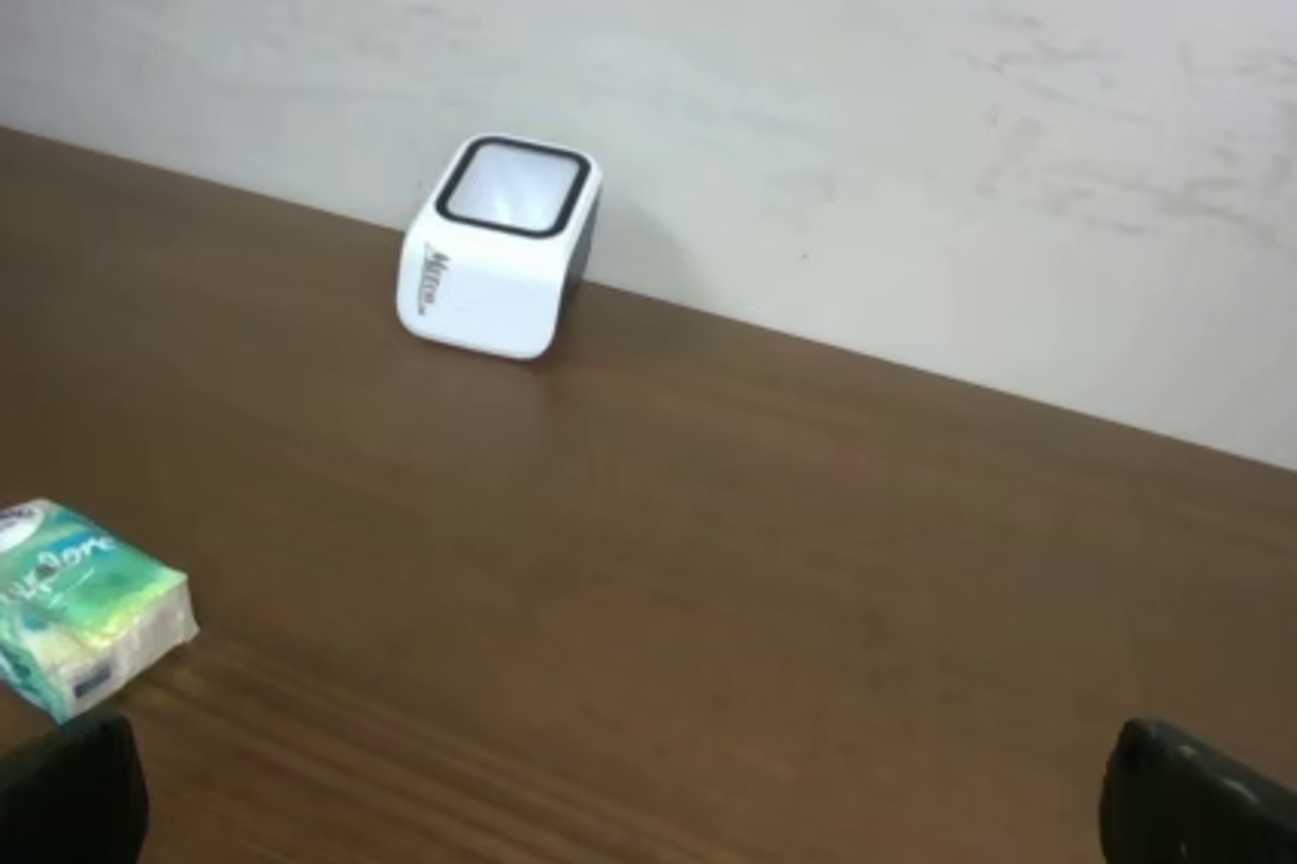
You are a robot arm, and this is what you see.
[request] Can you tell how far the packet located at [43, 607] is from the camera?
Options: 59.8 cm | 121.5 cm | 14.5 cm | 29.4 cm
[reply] 29.4 cm
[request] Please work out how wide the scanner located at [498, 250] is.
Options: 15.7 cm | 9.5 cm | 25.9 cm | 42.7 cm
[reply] 9.5 cm
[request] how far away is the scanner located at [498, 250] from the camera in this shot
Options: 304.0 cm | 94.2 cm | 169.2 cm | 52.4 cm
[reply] 52.4 cm
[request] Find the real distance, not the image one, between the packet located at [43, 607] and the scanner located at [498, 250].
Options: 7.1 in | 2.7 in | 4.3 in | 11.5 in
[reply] 11.5 in
